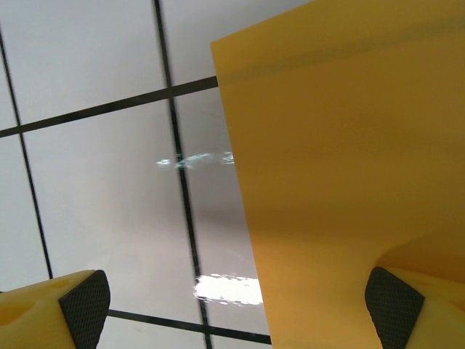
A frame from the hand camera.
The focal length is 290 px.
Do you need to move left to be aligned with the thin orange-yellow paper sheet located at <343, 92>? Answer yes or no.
no
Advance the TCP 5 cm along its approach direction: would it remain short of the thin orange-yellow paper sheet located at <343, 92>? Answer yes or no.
no
